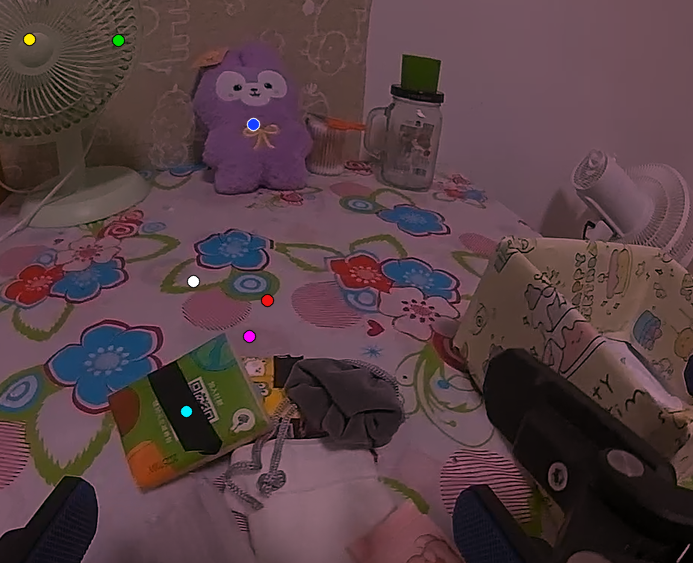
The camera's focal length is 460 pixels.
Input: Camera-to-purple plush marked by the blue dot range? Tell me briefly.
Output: 21.1 in from the camera.
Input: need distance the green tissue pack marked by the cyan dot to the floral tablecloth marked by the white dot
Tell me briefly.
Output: Close to 7.5 in.
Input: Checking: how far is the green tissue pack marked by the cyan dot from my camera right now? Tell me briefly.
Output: Around 7.9 in.
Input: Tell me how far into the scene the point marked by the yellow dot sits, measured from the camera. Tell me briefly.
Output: The depth is 12.0 in.
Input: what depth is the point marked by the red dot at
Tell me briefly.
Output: I'd say 14.1 in.
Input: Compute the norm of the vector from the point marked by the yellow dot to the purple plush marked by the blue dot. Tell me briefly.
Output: It's about 11.3 in.
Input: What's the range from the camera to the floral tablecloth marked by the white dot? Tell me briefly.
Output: 14.7 in from the camera.
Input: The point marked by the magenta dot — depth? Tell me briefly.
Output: Looks like 12.6 in.
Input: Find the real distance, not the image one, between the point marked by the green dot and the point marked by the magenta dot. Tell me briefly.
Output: roughly 12.8 in
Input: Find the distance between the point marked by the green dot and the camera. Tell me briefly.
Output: Around 14.5 in.
